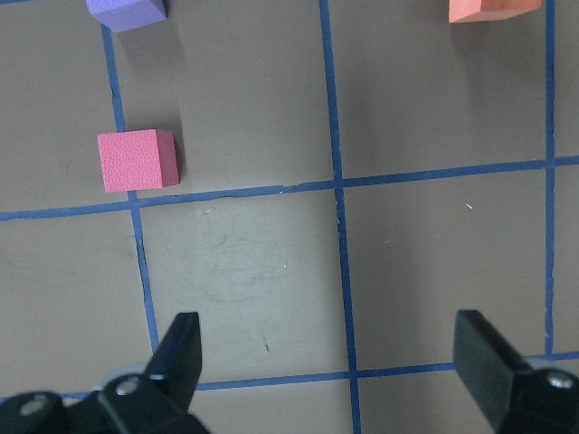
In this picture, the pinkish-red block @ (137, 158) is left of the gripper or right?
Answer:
It's left for the pinkish-red block @ (137, 158).
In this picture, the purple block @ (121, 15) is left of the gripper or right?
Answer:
It's left for the purple block @ (121, 15).
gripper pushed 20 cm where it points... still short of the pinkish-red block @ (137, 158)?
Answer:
yes
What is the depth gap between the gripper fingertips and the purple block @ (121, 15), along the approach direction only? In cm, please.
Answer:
Around 30.3 cm to go.
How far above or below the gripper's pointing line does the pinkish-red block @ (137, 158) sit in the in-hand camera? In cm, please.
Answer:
I'd say 3.9 cm up.
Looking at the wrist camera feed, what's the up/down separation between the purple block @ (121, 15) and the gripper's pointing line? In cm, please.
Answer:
A correction of 18.0 cm up.
